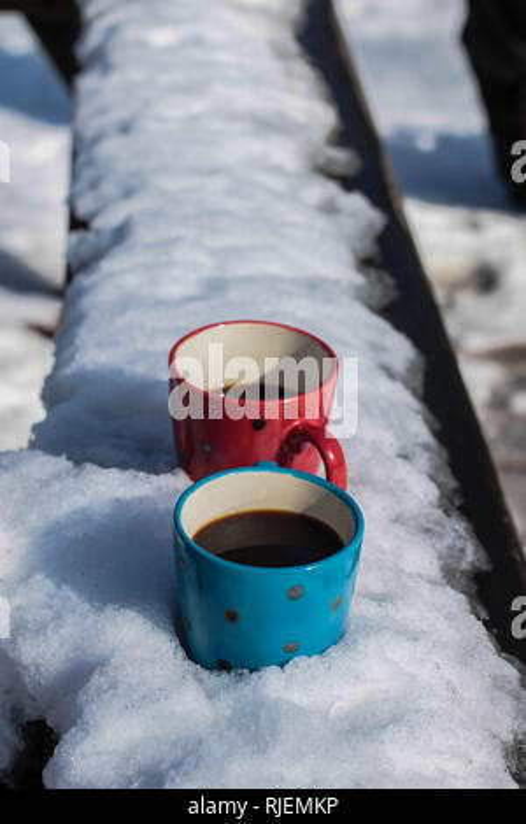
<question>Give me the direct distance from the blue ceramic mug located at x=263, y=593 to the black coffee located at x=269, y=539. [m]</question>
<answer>Around 0.062 meters.</answer>
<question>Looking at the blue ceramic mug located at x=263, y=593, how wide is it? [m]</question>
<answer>Around 0.095 meters.</answer>
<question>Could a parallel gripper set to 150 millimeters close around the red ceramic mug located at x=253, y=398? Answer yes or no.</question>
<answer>Yes.</answer>
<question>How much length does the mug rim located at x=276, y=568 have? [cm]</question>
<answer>Around 8.8 centimeters.</answer>
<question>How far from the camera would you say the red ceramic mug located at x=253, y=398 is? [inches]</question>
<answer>Around 29.8 inches.</answer>
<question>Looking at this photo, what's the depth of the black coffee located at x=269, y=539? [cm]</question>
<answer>Around 64.9 centimeters.</answer>
